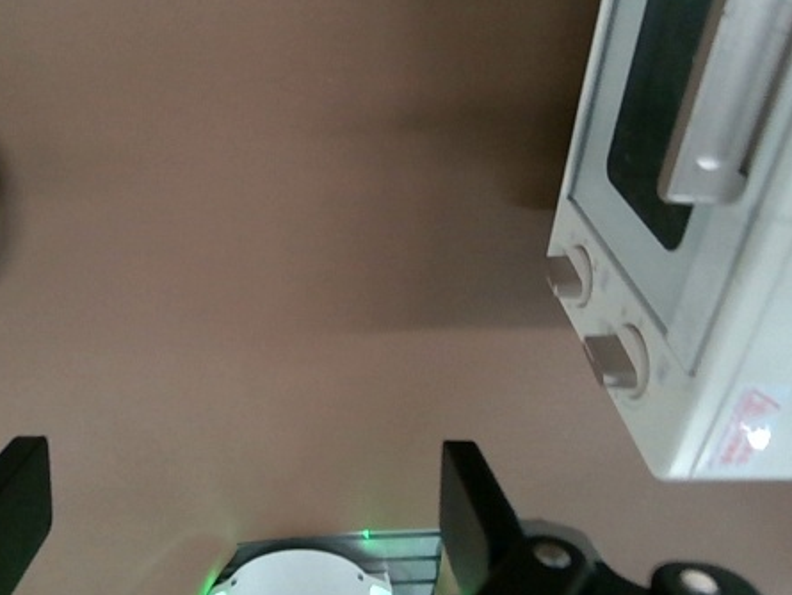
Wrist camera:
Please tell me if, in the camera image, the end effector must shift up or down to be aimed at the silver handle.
Up
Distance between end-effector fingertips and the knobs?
About 25.5 cm
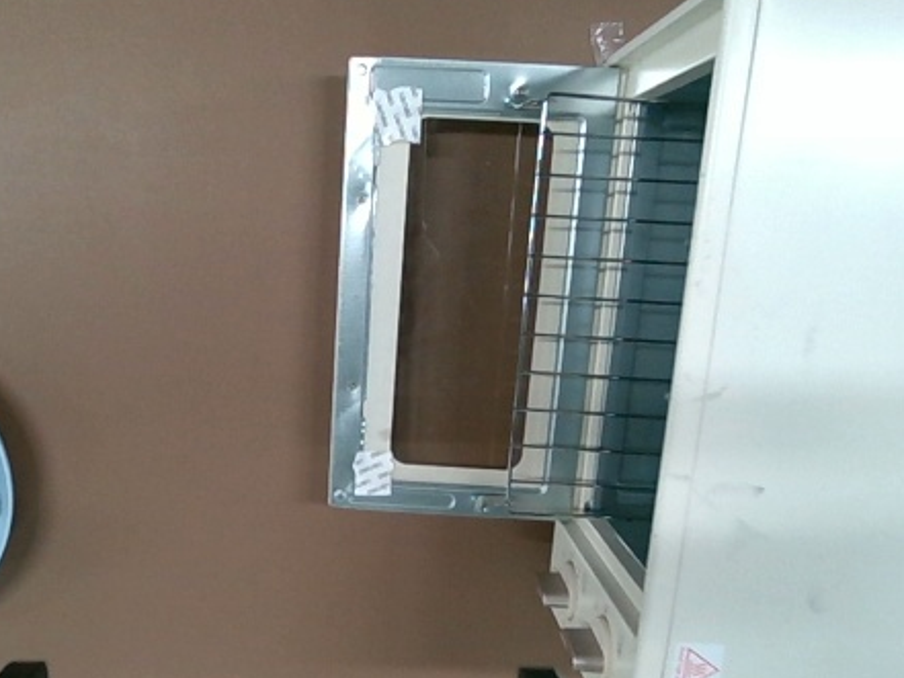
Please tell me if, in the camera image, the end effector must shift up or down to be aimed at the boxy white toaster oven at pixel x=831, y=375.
Up
